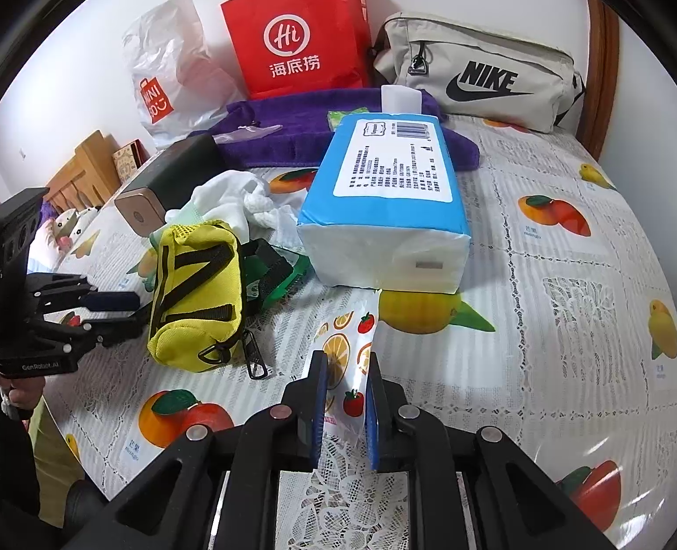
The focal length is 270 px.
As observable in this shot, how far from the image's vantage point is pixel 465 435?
0.07 meters

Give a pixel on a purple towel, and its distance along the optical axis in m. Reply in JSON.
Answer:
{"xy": [302, 119], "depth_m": 0.381}

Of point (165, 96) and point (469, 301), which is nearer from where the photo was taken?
point (469, 301)

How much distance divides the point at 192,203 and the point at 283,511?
0.23 m

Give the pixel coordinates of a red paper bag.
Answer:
[297, 44]

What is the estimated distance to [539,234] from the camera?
17.7 centimetres

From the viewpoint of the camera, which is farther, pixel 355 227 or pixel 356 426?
pixel 355 227

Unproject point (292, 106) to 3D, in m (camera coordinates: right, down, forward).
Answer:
(-0.081, -0.297, 0.405)

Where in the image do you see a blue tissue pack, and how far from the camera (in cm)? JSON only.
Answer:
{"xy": [390, 189], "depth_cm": 13.7}

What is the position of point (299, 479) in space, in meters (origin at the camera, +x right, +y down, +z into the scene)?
(-0.019, 0.098, 0.103)

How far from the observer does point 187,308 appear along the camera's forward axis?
156 millimetres

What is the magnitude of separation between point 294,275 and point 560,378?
18.0cm

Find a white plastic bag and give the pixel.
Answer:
(170,70)

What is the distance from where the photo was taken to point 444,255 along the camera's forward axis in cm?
13.1

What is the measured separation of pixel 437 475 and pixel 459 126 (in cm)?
40.3

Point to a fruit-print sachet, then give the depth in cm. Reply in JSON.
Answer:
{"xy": [347, 361], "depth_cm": 11.4}

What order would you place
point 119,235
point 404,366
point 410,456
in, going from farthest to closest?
point 119,235 > point 404,366 > point 410,456

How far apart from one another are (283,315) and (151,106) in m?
0.54

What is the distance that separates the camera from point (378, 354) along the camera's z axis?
140 millimetres

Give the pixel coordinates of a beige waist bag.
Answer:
(482,70)

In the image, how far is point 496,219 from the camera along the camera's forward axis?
193mm

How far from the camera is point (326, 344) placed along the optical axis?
131mm

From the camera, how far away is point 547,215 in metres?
0.19
